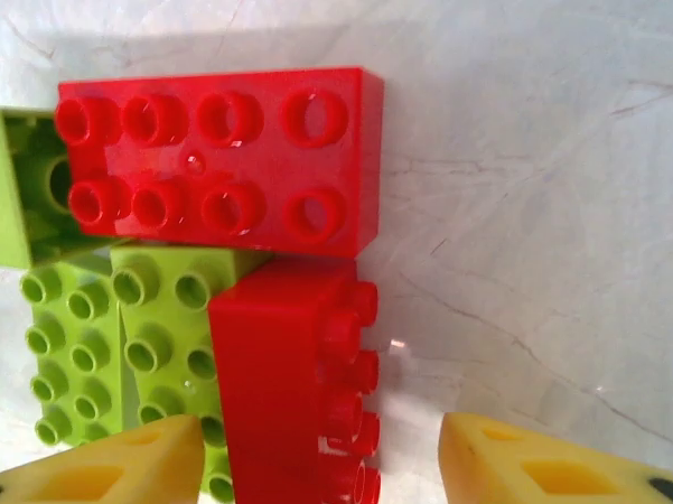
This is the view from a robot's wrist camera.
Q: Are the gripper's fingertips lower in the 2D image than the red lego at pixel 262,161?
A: yes
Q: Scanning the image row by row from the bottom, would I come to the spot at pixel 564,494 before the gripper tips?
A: yes
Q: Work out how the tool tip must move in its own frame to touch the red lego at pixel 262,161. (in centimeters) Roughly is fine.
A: left 1 centimetre / up 6 centimetres / forward 1 centimetre
